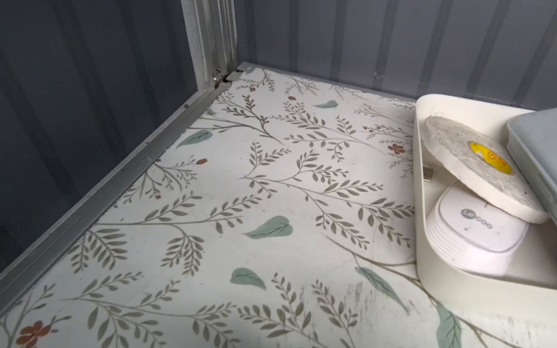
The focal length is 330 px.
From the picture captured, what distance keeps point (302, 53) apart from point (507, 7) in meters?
0.232

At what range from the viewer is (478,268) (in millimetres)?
176

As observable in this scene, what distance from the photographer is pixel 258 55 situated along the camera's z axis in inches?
17.66

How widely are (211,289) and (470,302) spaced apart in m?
0.150

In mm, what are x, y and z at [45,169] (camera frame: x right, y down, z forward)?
(-171, -2, 288)

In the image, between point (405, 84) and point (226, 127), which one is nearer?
point (226, 127)

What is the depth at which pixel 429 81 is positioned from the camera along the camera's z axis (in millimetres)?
382

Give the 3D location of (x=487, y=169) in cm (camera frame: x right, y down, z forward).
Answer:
(14.5, -0.3, 20.8)

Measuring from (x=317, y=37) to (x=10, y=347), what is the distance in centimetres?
36.8

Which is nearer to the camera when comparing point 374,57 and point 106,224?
point 106,224

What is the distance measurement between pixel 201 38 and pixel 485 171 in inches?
13.62

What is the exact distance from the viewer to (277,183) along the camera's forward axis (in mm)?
262

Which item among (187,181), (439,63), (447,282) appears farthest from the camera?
(439,63)

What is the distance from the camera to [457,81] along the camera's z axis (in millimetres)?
369

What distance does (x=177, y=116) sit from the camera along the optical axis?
40.9 cm

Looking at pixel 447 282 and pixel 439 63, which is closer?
pixel 447 282

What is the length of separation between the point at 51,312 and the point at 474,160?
0.871 feet

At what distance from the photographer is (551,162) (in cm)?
19.5

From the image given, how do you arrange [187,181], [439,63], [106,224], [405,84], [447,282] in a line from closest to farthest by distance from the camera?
1. [447,282]
2. [106,224]
3. [187,181]
4. [439,63]
5. [405,84]

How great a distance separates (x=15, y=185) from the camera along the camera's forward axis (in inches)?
10.59

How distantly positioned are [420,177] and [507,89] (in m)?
0.242

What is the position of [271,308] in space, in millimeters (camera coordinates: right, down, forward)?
(-2, 72, 189)

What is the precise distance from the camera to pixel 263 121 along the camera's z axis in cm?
32.3
